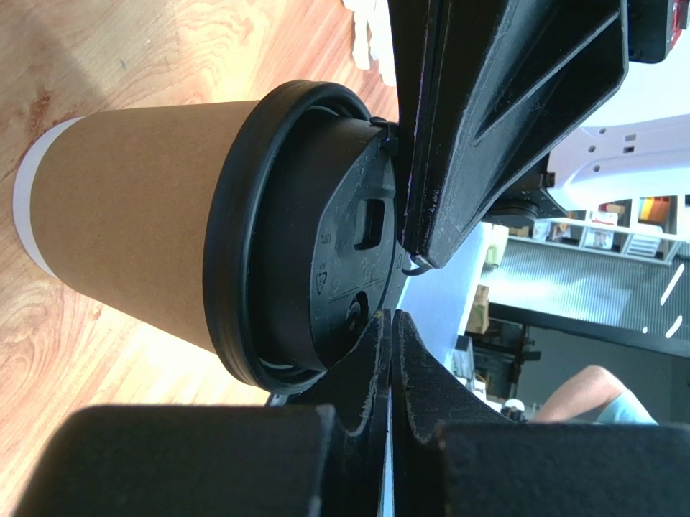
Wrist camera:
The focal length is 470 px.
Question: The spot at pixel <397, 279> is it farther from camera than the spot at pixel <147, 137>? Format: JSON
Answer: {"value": true}

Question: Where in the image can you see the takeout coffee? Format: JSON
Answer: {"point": [129, 220]}

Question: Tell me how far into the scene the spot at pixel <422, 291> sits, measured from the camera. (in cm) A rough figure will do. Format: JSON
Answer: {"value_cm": 59}

